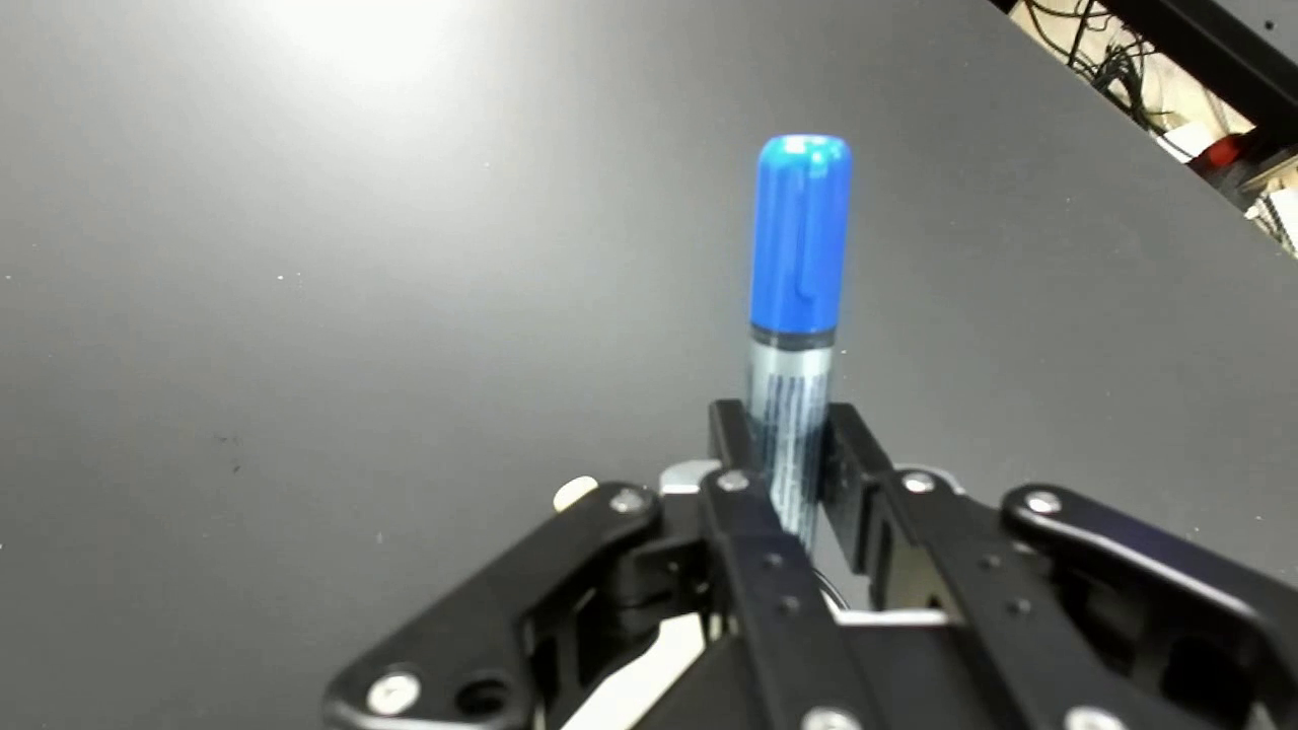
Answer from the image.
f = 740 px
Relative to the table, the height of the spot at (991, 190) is 0.0 cm.
